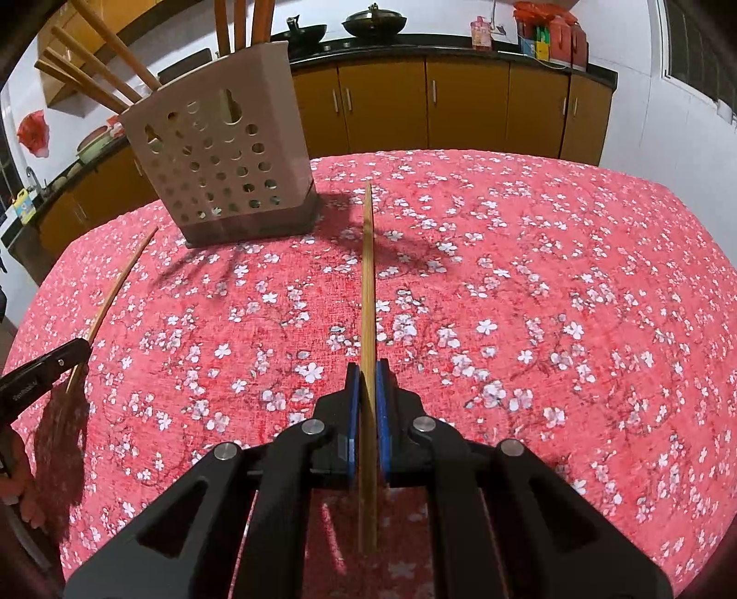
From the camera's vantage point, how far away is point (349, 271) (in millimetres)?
173

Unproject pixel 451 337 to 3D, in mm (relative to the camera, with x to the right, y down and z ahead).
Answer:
(41, 19, 135)

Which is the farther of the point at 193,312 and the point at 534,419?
the point at 193,312

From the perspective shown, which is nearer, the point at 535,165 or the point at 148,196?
the point at 535,165

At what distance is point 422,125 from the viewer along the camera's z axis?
43.30 inches

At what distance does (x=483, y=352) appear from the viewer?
0.128 m

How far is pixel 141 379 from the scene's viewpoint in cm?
13.3

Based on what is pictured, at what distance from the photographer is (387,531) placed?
8.2cm

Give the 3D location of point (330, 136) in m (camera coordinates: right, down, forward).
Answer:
(-0.167, -0.732, 1.124)

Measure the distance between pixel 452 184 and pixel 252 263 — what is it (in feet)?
0.595

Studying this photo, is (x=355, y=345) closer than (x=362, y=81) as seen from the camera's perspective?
Yes

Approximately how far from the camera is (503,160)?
271mm

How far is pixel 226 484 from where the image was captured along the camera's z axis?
0.168ft

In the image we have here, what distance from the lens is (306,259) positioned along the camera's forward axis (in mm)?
185

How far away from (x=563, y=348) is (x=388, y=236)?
0.132 metres

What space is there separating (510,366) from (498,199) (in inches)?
6.17

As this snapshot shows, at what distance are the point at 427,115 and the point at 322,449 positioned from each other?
134.5cm

